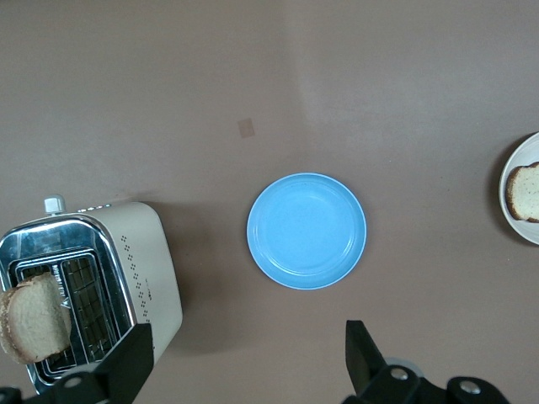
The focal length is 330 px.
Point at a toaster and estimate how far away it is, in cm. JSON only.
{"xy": [105, 252], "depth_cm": 39.5}
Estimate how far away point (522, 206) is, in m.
0.53
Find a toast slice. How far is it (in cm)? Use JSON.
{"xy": [34, 321], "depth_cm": 38.7}
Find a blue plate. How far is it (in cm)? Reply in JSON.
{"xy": [306, 223], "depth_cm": 55.8}
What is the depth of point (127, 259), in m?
0.42
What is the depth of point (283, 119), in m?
0.55
